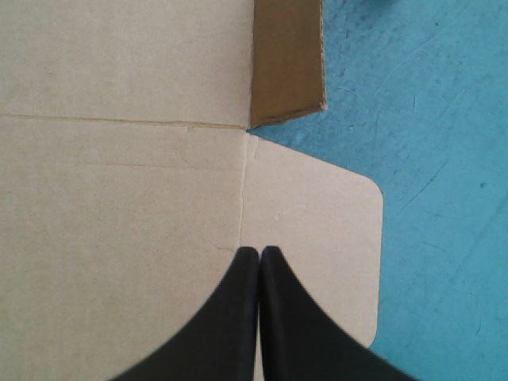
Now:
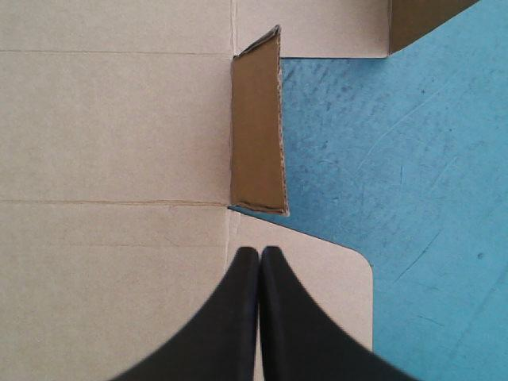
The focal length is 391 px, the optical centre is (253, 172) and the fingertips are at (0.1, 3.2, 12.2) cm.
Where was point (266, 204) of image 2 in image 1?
[297, 108]
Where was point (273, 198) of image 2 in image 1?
[308, 98]
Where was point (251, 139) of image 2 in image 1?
[281, 52]
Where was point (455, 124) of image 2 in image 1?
[465, 57]
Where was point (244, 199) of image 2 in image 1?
[268, 115]
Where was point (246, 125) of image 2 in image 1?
[273, 38]
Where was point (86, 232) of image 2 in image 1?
[102, 151]
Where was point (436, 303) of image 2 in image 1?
[440, 230]
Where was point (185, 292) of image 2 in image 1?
[201, 214]
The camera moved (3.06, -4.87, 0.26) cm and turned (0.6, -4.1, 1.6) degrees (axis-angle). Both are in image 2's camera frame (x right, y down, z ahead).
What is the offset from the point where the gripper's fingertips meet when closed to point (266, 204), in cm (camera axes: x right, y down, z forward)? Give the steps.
Same point in image 1: (297, 108)
Lens distortion: small
Corrected for the turn = (297, 108) rotated by (-0.6, 4.1, -1.6) degrees = (324, 110)
Disparity in y = 110 - 204 = -94 px
Pixels from centre = 110 - 172 = -62 px
Depth = (focal length × move down - pixels from centre × move ahead) / disparity = (391 × (-4.87) - (-62) × 0.26) / (-94) = (-1904.17 - (-16.12)) / (-94) = -1888.05 / (-94) = 20.1 cm
Right of the camera = (x - centre x) × depth / focal length = (266 - 253) × 20.1 / 391 = 0.7 cm
Down from the camera = (y - centre y) × depth / focal length = (204 - 172) × 20.1 / 391 = 1.6 cm
From the fingertips = (right, down, depth) - fingertips = (0.7, 1.6, 20.1) - (0.1, 3.2, 12.2) = (0.6, -1.6, 7.9) cm
Would closing now pinch that exact spot? no
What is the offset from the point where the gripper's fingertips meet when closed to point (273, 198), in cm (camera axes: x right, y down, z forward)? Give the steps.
Same point in image 1: (308, 98)
Lens distortion: small
Corrected for the turn = (308, 98) rotated by (-0.6, 4.1, -1.6) degrees = (335, 99)
Disparity in y = 99 - 198 = -99 px
Pixels from centre = 99 - 172 = -73 px
Depth = (focal length × move down - pixels from centre × move ahead) / disparity = (391 × (-4.87) - (-73) × 0.26) / (-99) = (-1904.17 - (-18.98)) / (-99) = -1885.19 / (-99) = 19.0 cm
Right of the camera = (x - centre x) × depth / focal length = (273 - 253) × 19.0 / 391 = 1.0 cm
Down from the camera = (y - centre y) × depth / focal length = (198 - 172) × 19.0 / 391 = 1.3 cm
From the fingertips = (right, down, depth) - fingertips = (1.0, 1.3, 19.0) - (0.1, 3.2, 12.2) = (0.9, -1.9, 6.8) cm
Would closing now pinch that exact spot? no
